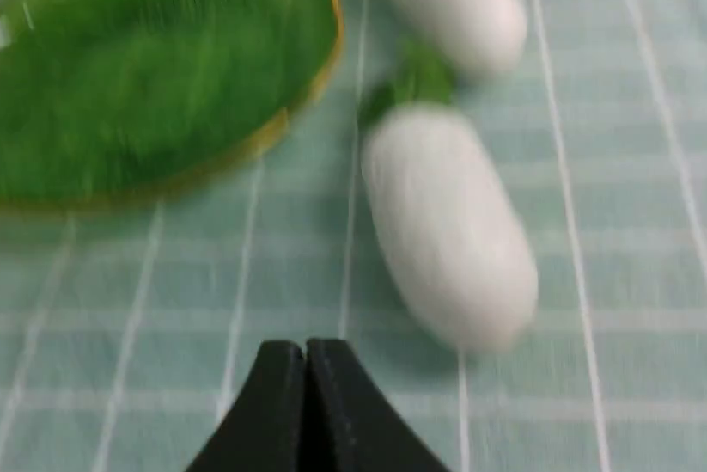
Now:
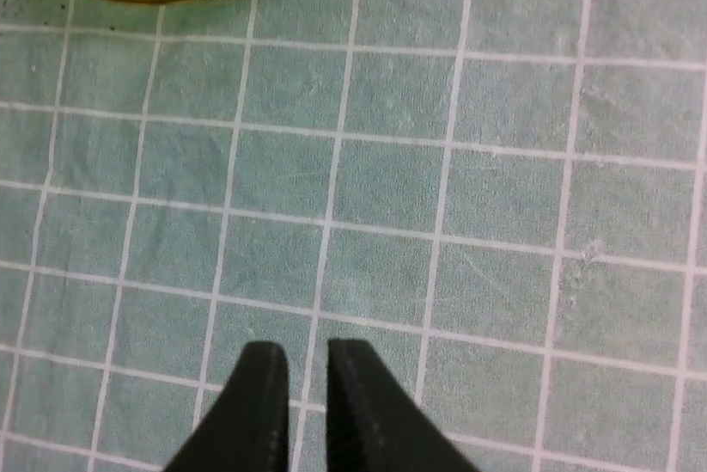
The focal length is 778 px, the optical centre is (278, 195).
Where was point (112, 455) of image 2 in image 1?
out of view
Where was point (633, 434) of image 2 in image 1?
out of view
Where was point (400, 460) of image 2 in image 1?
on the gripper
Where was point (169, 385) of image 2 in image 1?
out of view
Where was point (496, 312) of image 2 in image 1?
out of view
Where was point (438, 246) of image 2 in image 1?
hidden
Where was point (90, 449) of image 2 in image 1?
out of view
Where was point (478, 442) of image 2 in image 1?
out of view
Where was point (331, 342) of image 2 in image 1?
on the gripper
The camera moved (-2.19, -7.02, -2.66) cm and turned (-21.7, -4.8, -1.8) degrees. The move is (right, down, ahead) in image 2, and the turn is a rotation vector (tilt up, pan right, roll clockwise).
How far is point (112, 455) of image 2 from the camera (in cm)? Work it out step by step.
Same point in image 1: out of view, so can't triangulate
Depth by eye ≈ 36.0 cm
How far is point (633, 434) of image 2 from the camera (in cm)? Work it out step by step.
Same point in image 1: out of view, so can't triangulate
Depth by eye ≈ 30.0 cm
